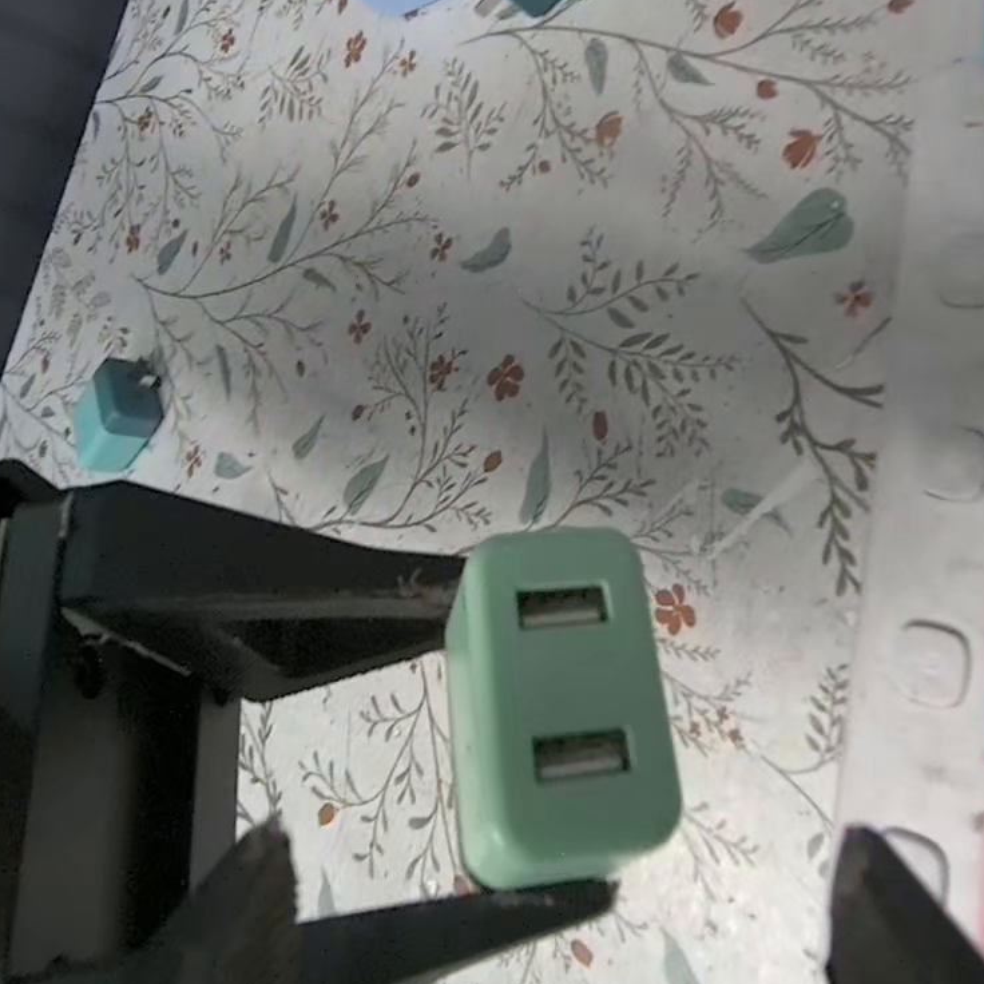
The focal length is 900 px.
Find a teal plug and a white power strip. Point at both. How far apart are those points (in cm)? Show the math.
Teal plug: pixel (559, 725), depth: about 11.5 cm
White power strip: pixel (951, 658), depth: about 19.5 cm
Offset in the image plane: about 8.6 cm
Depth offset = 19.5 - 11.5 = 8.0 cm
Straight-line distance = sqrt(offset in the image plane^2 + depth offset^2) = sqrt(8.6^2 + 8.0^2) = 11.7 cm
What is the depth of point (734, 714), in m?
0.256
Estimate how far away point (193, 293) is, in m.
0.493
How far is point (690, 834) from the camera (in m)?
0.258
